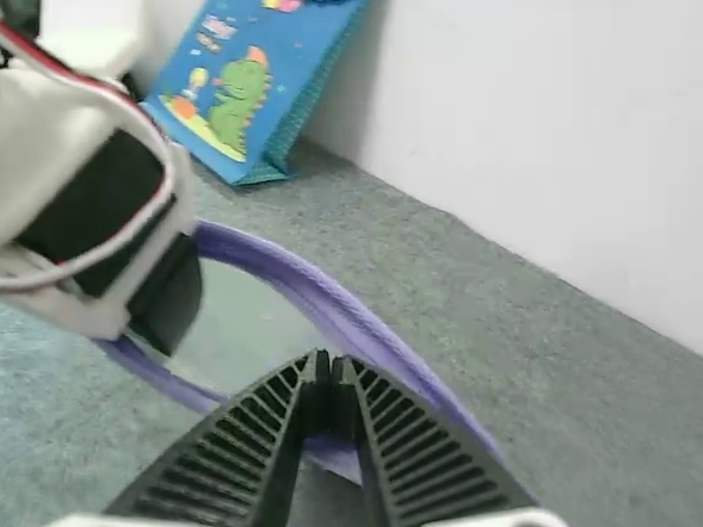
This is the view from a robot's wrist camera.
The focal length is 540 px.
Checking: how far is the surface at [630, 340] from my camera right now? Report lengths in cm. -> 40.8 cm
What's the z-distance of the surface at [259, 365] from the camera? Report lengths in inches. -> 14.4 in
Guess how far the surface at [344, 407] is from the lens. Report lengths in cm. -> 12.3 cm
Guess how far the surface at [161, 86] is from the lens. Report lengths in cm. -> 61.5 cm
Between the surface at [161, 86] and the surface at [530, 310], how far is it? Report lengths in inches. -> 18.5 in
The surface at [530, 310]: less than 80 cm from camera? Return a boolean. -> True
